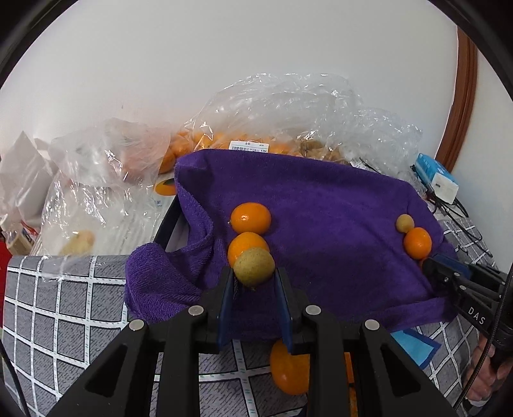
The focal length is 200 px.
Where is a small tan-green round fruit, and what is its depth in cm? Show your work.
Location: (253, 267)
Opposite edges: (239, 281), (268, 252)
Span in pixels = sqrt((268 - 239)^2 + (281 - 252)^2) = 41 px
True span ≈ 2.4 cm
Distance from the camera = focal length * true span / span in pixels = 200 * 2.4 / 41 = 11.7 cm
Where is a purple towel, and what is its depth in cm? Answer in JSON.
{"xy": [335, 239], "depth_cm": 18.9}
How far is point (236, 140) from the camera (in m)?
0.272
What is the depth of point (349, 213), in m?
0.220
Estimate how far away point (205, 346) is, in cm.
6.3
